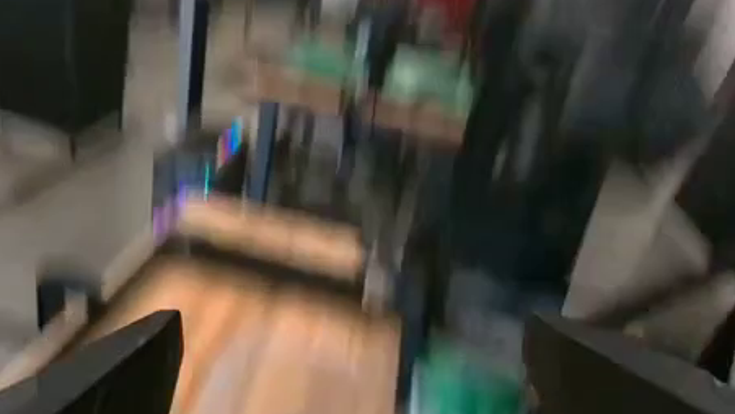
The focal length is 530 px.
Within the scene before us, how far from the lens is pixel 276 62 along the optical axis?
71.82 inches

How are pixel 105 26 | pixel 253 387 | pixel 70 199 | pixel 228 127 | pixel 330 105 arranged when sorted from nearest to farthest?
pixel 253 387 < pixel 330 105 < pixel 228 127 < pixel 70 199 < pixel 105 26

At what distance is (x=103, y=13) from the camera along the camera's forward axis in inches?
112.44

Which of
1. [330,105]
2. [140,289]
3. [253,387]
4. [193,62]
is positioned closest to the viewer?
[253,387]

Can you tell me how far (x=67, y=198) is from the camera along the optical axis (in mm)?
2362

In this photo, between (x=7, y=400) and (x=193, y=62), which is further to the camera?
(x=193, y=62)

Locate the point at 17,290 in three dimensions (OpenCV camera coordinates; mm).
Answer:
(-1252, 297, 1745)

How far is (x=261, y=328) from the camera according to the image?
61.7 cm

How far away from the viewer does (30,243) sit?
1.998m

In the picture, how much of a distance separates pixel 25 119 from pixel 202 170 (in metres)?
1.857

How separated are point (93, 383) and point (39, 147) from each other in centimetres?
323.4

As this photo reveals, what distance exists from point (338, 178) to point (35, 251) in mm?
1468

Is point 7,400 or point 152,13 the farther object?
point 152,13

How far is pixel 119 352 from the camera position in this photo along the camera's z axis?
77 mm

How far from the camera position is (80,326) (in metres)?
0.535

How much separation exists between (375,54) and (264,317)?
1274 mm

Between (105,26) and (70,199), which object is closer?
(70,199)

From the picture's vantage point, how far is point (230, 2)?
483.3 centimetres

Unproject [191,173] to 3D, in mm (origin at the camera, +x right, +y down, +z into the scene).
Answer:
(-603, -114, 1767)

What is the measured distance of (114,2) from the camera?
2.931 meters

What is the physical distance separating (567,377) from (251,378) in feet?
1.640

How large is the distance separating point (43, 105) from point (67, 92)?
7.91 inches

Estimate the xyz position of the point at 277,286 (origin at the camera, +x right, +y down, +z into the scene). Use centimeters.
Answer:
(-12.2, 10.7, 70.2)
